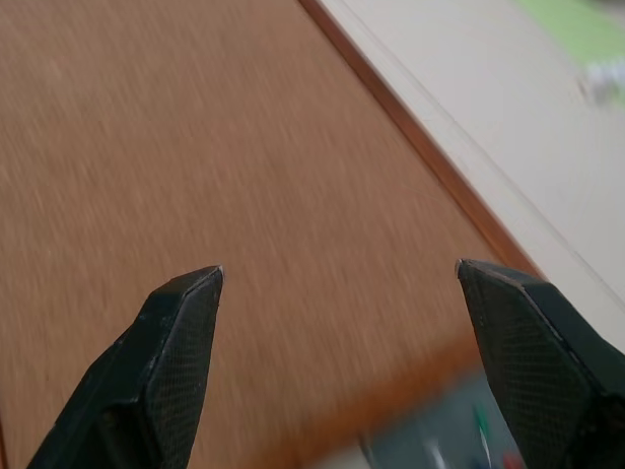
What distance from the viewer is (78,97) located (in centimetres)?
24.1

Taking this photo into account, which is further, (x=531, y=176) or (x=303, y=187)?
(x=531, y=176)

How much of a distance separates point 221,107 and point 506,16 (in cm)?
33.1

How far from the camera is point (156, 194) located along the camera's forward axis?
0.716 ft

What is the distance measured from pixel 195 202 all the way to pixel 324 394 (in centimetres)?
12.1

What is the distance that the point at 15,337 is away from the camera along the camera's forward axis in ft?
0.549

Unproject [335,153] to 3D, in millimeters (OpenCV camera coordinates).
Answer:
(15, -52, 258)

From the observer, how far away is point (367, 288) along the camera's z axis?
0.703 feet

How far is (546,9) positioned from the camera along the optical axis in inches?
17.04

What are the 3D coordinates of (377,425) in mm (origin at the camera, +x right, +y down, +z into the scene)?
(30, 86, 180)

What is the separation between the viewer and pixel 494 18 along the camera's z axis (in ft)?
1.330

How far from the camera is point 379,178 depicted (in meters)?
0.255

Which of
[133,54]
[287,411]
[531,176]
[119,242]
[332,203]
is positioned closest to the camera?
[287,411]

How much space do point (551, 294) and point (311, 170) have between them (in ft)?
0.610

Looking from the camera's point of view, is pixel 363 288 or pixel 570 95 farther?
pixel 570 95

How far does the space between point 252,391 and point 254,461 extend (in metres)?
0.028

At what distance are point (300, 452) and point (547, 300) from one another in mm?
134

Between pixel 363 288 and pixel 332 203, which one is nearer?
pixel 363 288

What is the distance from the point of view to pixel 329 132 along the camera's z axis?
10.48 inches

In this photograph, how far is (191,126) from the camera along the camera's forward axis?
246mm

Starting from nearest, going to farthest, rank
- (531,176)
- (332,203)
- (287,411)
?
(287,411) → (332,203) → (531,176)

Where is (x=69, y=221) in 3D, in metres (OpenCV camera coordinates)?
(-0.124, -0.006, 0.200)

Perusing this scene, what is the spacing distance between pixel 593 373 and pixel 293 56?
11.45 inches
